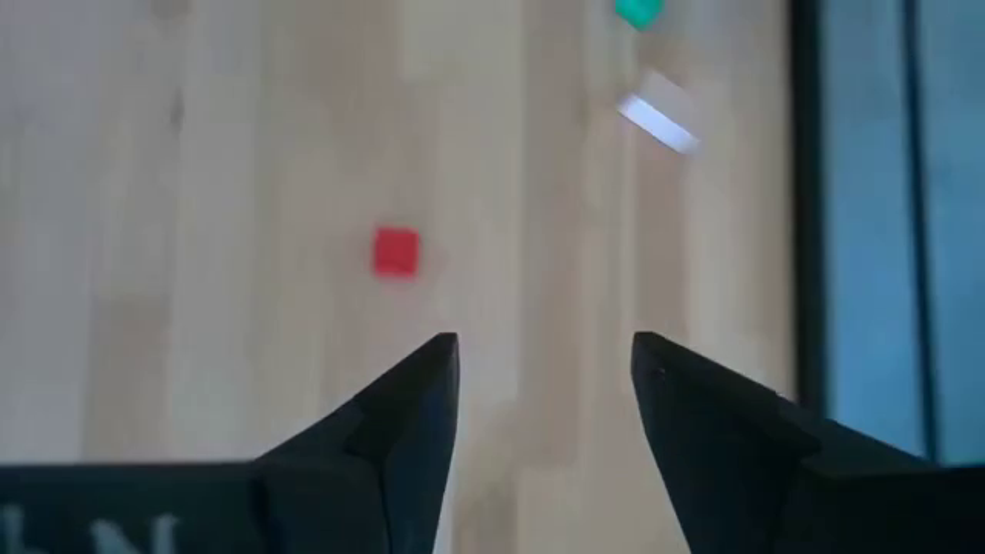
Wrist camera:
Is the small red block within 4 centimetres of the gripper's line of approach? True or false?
false
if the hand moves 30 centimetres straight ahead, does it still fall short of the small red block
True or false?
false
